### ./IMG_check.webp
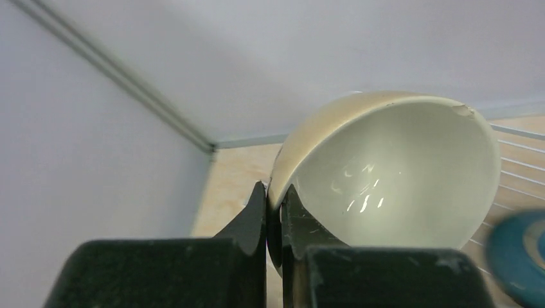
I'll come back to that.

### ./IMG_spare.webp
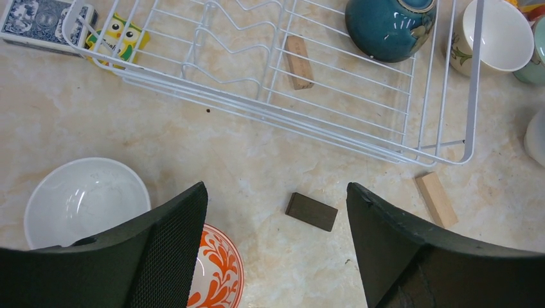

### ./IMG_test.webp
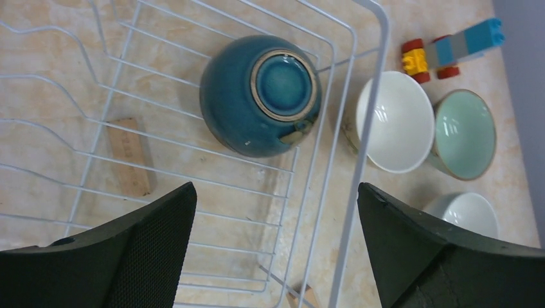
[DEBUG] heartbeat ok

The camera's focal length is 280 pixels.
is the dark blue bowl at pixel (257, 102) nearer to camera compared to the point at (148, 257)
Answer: no
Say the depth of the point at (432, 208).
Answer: ~0.37 m
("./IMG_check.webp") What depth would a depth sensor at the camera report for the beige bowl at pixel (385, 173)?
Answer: ~0.17 m
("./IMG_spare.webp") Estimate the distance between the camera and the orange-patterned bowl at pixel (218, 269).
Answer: ~0.31 m
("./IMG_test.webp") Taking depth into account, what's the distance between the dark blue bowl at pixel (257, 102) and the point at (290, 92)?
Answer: ~0.03 m
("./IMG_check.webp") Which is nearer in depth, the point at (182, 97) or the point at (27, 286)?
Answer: the point at (27, 286)
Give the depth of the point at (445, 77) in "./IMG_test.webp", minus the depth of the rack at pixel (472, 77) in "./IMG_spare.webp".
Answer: 0.12 m
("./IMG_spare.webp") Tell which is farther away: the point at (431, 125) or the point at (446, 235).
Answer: the point at (431, 125)
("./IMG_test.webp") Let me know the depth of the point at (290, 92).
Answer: ~0.23 m
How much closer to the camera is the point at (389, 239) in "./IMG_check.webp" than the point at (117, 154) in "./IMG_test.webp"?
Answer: 0.08 m
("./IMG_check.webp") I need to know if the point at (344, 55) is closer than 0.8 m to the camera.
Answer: yes
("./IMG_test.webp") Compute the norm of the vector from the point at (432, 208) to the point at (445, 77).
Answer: ~0.20 m
